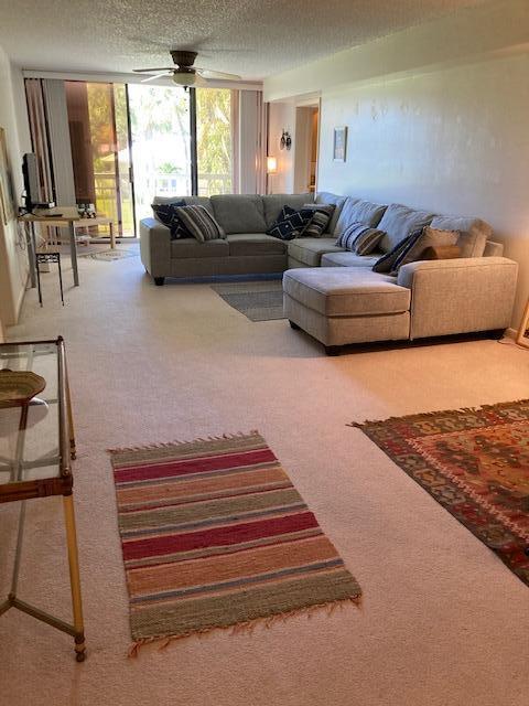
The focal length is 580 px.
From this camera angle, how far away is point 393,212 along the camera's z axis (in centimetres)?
533

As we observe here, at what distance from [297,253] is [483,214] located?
197 centimetres

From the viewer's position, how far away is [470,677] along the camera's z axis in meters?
1.56

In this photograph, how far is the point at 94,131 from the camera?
8469 millimetres

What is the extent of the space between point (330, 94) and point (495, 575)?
6.26 meters

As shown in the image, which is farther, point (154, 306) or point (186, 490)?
point (154, 306)

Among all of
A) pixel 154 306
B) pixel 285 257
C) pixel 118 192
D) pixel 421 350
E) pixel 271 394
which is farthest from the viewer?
pixel 118 192

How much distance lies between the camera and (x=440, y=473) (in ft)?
8.31

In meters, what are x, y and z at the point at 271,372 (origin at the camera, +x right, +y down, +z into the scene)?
(0.05, 0.12, 3.65)

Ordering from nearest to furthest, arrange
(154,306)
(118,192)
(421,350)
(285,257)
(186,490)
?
(186,490), (421,350), (154,306), (285,257), (118,192)

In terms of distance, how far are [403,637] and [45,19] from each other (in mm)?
4991

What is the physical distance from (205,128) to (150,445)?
7.38 m

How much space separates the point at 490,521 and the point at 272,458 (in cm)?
94

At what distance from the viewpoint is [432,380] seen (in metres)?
3.58

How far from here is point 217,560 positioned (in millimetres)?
1979

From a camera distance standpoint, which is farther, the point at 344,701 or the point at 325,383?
the point at 325,383

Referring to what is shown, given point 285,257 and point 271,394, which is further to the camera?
point 285,257

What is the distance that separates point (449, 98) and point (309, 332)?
2.38 metres

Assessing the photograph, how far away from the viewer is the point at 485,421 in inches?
118

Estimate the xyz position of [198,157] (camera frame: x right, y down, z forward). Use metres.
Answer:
(-1.02, -3.05, 9.03)

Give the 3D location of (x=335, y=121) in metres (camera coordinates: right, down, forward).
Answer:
(0.84, -2.73, 6.86)

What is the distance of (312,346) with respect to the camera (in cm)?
416

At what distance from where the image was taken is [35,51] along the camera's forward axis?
6.26 metres
